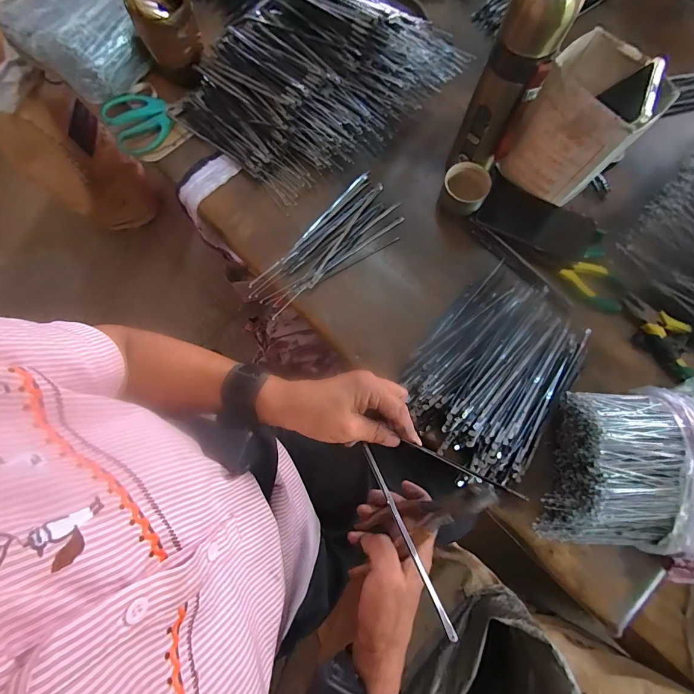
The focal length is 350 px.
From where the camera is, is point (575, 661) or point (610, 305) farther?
point (575, 661)

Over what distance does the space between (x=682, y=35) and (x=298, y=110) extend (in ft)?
2.151

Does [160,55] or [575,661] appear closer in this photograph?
[160,55]

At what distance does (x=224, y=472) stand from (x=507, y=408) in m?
0.315

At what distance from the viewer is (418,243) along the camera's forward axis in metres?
0.506

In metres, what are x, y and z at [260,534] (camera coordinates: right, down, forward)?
(-0.075, 0.164, 0.302)

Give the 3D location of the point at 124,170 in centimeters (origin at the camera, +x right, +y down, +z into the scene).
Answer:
(-67.1, -53.4, 104.5)

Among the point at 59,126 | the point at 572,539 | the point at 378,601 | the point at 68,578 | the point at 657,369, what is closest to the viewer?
the point at 68,578

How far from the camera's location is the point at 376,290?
1.632 feet

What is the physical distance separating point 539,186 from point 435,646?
0.668 meters

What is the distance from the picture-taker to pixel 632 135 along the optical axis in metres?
0.376

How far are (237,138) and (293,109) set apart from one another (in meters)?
0.104

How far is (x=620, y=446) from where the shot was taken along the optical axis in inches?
14.36

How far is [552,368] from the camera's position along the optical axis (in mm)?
424

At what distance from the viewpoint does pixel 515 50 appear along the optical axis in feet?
1.169

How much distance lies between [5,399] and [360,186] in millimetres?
482

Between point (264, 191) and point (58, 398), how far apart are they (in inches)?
16.45

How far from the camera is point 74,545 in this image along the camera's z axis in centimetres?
16.9

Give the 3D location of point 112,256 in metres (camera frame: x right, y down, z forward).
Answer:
(-0.766, -0.296, 1.130)

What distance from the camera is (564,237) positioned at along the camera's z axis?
52.0 centimetres

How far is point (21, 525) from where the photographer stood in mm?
156

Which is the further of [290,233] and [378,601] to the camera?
[290,233]

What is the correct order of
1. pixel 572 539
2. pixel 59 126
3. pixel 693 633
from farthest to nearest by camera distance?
pixel 59 126, pixel 693 633, pixel 572 539
